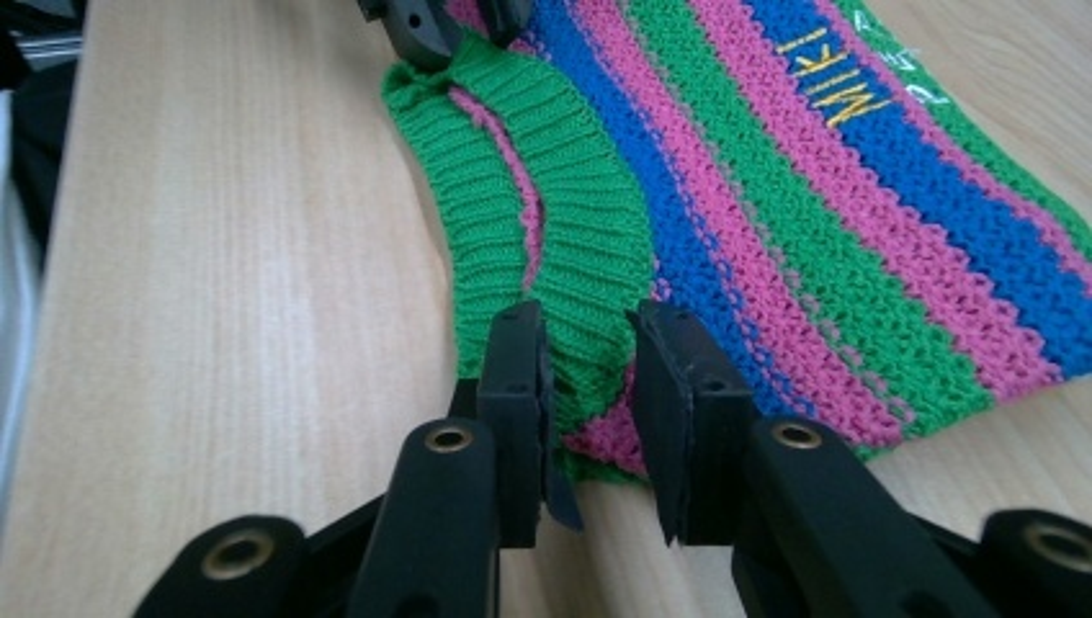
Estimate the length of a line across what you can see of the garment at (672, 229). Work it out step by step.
Physical size: about 13.2 cm
Opposite edges: (451, 247), (1059, 199)
Size in the image = sqrt((1059 - 451)^2 + (247 - 199)^2) = 610 px
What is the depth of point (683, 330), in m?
0.086
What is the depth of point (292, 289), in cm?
12.9
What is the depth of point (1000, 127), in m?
0.169
